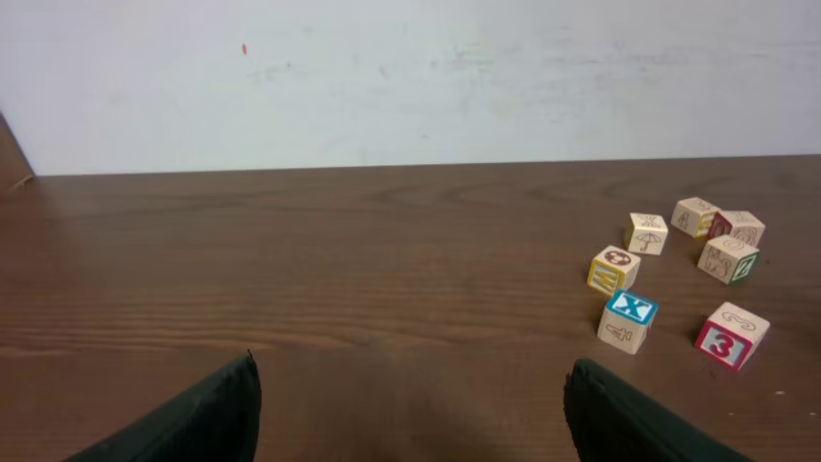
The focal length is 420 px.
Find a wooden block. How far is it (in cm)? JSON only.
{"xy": [613, 267], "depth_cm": 34.5}
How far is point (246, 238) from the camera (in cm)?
45.5
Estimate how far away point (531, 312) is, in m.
0.345
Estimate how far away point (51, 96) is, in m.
0.558
